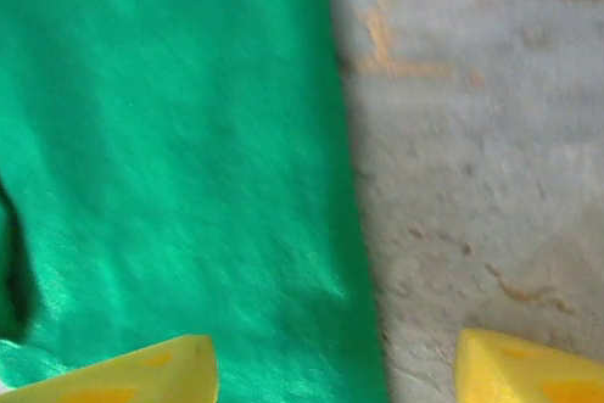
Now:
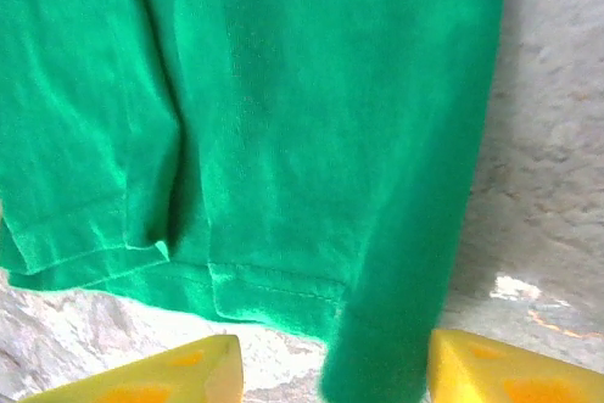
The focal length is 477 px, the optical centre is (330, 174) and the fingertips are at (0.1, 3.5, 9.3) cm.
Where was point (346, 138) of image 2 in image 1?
[182, 249]
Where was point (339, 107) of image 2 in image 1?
[170, 218]
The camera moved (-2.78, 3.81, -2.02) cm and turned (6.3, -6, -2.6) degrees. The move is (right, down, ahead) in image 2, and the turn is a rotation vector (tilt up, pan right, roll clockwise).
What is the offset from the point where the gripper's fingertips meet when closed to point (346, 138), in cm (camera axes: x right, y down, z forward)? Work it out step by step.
Match in image 1: (182, 249)
Lens distortion: small
Without the rotation = (182, 249) rotated by (-6.3, 6, 2.6) degrees = (228, 295)
Parallax in y = 295 - 138 = 157 px
Pixels from centre = 295 - 174 = 121 px
Depth = (focal length · move down - pixels from centre · move ahead) / parallax = (477 · 3.81 - 121 · (-2.02)) / 157 = (1817.37 - (-244.42)) / 157 = 2061.79 / 157 = 13.1 cm
Right of the camera = (x - centre x) · depth / focal length = (346 - 330) · 13.1 / 477 = 0.4 cm
Down from the camera = (y - centre y) · depth / focal length = (138 - 174) · 13.1 / 477 = -1.0 cm
Offset = (right, down, depth) - fingertips = (0.4, -1.0, 13.1) - (0.1, 3.5, 9.3) = (0.3, -4.5, 3.8) cm
Between the fingers? no
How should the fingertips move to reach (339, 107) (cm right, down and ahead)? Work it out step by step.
Match in image 1: (170, 218)
Lens distortion: small
Without the rotation = (170, 218) rotated by (-6.3, 6, 2.6) degrees = (219, 263)
Parallax in y = 263 - 107 = 156 px
Pixels from centre = 263 - 174 = 89 px
Depth = (focal length · move down - pixels from centre · move ahead) / parallax = (477 · 3.81 - 89 · (-2.02)) / 156 = (1817.37 - (-179.78)) / 156 = 1997.15 / 156 = 12.8 cm
Right of the camera = (x - centre x) · depth / focal length = (339 - 330) · 12.8 / 477 = 0.2 cm
Down from the camera = (y - centre y) · depth / focal length = (107 - 174) · 12.8 / 477 = -1.8 cm
Offset = (right, down, depth) - fingertips = (0.2, -1.8, 12.8) - (0.1, 3.5, 9.3) = (0.1, -5.3, 3.5) cm
Between the fingers? no
